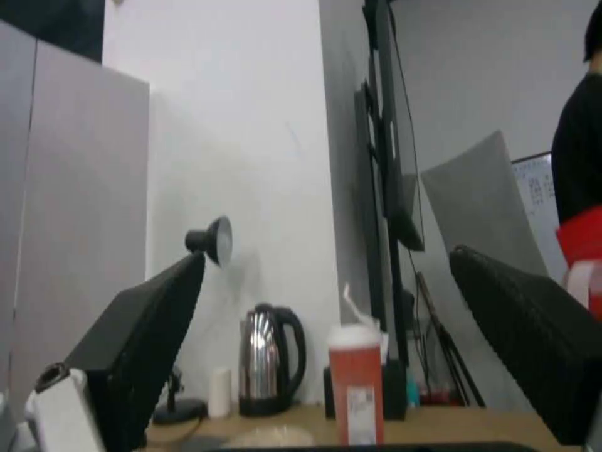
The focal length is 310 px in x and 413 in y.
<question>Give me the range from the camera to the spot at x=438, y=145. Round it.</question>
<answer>10ft</answer>
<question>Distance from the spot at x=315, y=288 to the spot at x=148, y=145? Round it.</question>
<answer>3ft</answer>
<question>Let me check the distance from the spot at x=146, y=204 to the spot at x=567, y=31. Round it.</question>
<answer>11ft</answer>
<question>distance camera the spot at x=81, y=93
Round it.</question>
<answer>4ft</answer>
